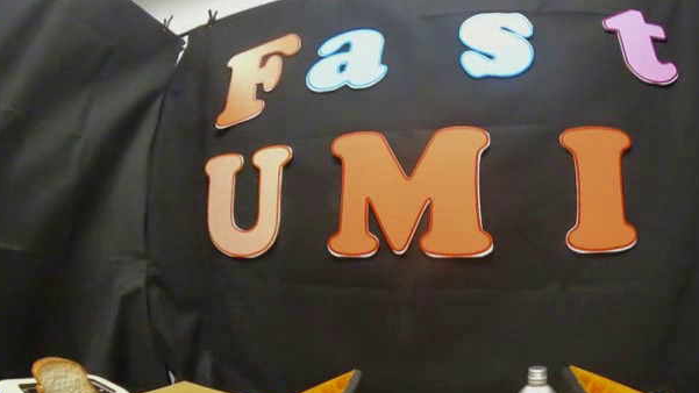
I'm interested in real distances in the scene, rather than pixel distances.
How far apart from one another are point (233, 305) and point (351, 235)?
1.370ft

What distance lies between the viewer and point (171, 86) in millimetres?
1362

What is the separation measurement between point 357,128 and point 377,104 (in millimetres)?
88

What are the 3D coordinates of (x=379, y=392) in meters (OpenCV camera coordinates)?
(0.039, 0.496, 0.750)

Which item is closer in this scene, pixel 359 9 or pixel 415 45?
pixel 415 45

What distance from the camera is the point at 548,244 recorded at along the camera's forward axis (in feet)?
2.291

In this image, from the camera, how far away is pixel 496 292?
0.713m

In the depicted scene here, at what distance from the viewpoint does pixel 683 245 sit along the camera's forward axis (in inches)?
22.74

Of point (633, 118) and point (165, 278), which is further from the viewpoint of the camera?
point (165, 278)

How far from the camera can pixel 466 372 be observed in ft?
2.261

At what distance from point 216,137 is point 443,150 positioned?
28.36 inches

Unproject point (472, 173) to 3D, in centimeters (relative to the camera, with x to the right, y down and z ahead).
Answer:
(26.4, -5.8, 79.4)

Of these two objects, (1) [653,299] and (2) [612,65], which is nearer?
(1) [653,299]

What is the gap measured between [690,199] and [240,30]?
156.9 centimetres

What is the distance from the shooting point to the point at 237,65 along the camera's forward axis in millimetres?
1232

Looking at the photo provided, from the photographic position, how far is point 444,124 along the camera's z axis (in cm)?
86.4

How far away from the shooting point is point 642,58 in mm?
734

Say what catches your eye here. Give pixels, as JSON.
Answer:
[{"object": "upright bread slice", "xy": [62, 379]}]
